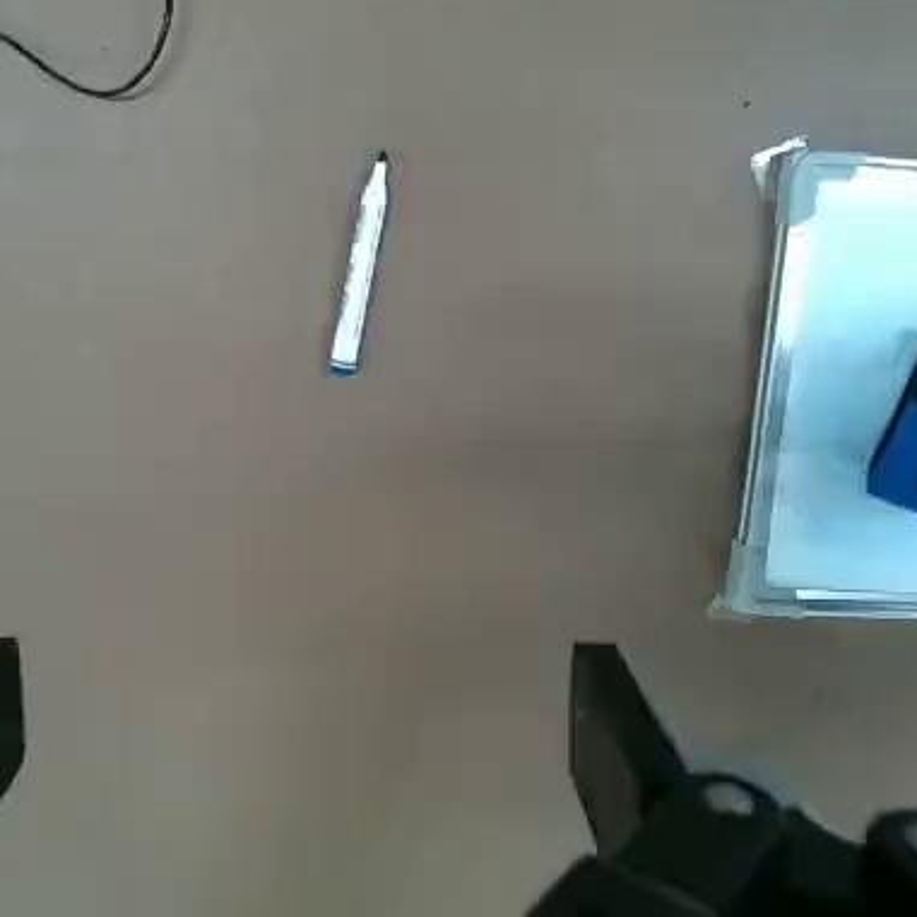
1. Am I supposed to move up or down in my camera frame to point at the marker?
up
2. Determine the axial distance between the fingertips and the marker. [centimeters] Digits only.
42.2
3. What is the lateral distance, with direction, from the gripper tips to the marker? [centimeters]
right: 1.7
